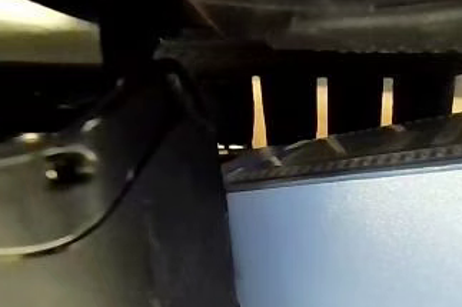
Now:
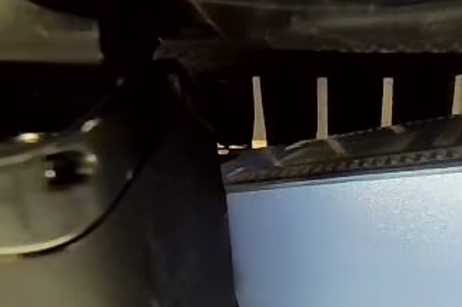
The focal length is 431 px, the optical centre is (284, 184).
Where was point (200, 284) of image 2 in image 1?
on the gripper
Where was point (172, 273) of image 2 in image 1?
on the gripper
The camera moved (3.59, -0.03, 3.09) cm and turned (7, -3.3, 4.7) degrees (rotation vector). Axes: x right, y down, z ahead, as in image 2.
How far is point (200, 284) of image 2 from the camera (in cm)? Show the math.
Match in image 1: it moves with the camera, so can't triangulate
Depth ≈ 6.8 cm
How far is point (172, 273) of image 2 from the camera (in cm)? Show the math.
Match in image 1: it moves with the camera, so can't triangulate
Depth ≈ 6.0 cm
